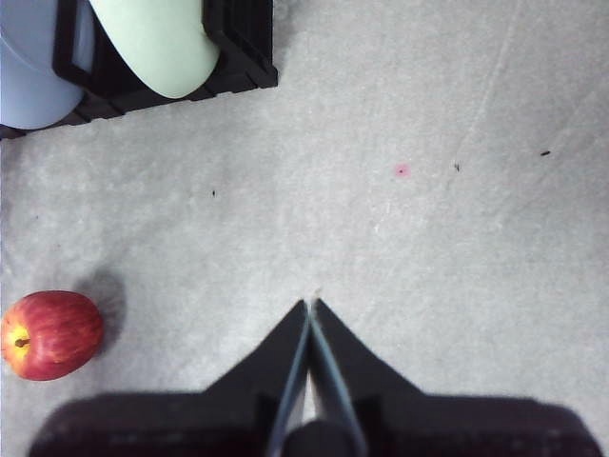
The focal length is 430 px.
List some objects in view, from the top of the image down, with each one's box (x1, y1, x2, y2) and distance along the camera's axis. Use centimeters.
- light blue cup: [0, 0, 94, 129]; 33.7 cm
- light green plate: [89, 0, 219, 98]; 25.6 cm
- black dish rack: [0, 0, 278, 139]; 31.1 cm
- red apple: [1, 290, 103, 381]; 33.5 cm

